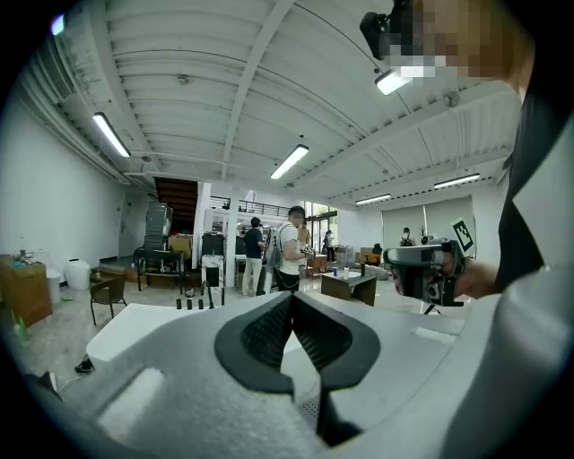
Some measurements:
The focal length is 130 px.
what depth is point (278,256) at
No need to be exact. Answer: 59in
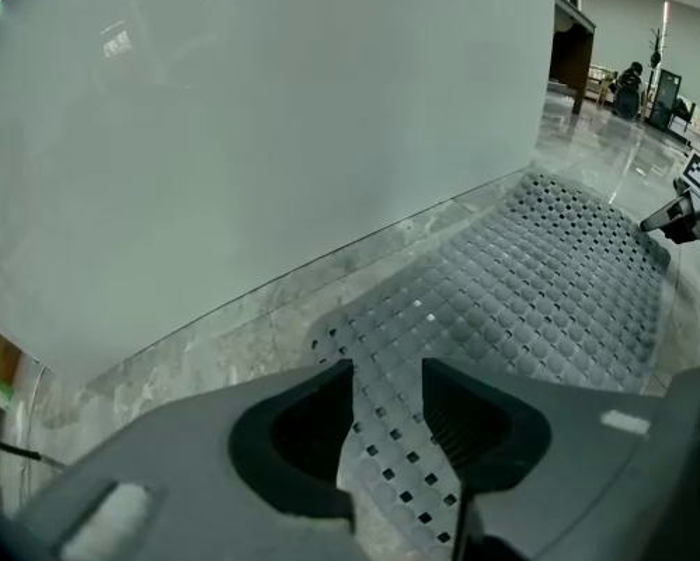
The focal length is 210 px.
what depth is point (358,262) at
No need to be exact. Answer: 14in
